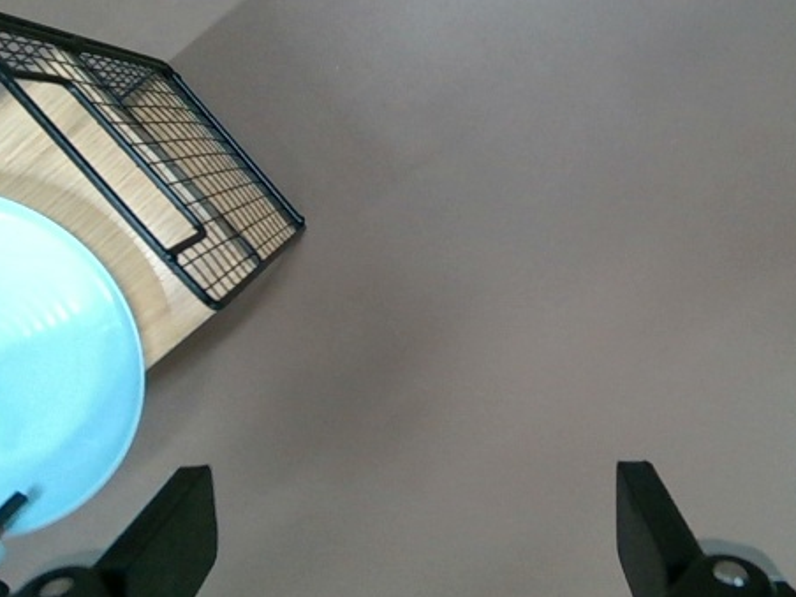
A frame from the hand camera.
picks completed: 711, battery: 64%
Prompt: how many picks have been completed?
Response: 711 picks

Prompt: Still short of the plate seen at (44, 330) after the jaws advance 12 centimeters straight ahead?
Response: Yes.

Prompt: Quick one: lateral offset from the jaws to the plate seen at (44, 330)? Roughly is fine.
Response: 20 centimeters left.

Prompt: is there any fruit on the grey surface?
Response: no, there isn't any fruit there.

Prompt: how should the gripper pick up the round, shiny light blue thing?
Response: grip it gently by the rim and keep it level so it doesn't slip.

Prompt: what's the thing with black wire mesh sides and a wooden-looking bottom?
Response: a wire basket

